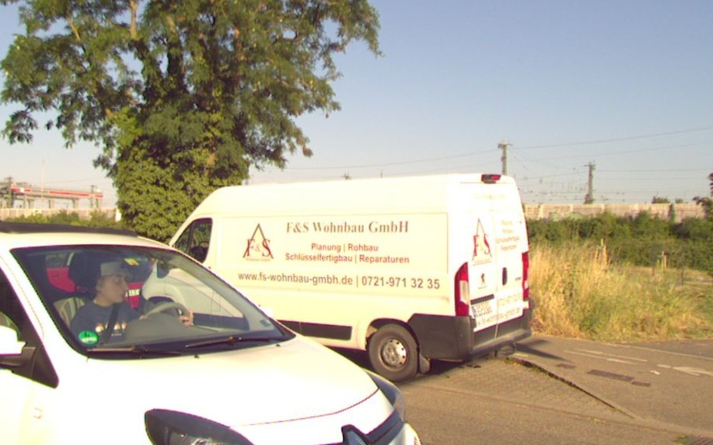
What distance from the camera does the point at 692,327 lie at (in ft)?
50.7

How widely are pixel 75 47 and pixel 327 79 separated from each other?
8.13 metres

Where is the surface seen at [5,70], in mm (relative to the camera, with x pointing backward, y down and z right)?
(-18355, -3749, -8872)

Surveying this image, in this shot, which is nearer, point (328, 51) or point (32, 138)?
point (32, 138)

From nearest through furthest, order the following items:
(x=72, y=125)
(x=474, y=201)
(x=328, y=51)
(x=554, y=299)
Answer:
1. (x=474, y=201)
2. (x=554, y=299)
3. (x=72, y=125)
4. (x=328, y=51)

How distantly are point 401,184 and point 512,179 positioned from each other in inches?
69.5

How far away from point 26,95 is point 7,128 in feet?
3.76

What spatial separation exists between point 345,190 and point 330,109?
12623 mm

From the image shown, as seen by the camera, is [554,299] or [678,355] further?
[554,299]

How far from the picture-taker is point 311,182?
10403 mm

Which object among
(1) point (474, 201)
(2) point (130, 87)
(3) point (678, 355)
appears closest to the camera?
(1) point (474, 201)

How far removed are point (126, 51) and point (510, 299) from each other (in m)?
18.3

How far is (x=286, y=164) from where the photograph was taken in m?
25.7

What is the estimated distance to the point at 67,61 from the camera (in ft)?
72.8

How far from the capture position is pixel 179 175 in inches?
831

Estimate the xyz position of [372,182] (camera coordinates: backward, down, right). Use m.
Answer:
(-9.62, -0.48, 0.18)

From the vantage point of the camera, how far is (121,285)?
4.15m

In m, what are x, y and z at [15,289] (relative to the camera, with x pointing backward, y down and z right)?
(-4.62, 0.41, -2.14)

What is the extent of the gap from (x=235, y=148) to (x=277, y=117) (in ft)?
4.63

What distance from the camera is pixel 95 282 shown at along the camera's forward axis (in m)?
4.13

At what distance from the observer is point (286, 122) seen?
20619 millimetres

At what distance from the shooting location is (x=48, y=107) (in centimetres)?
2231
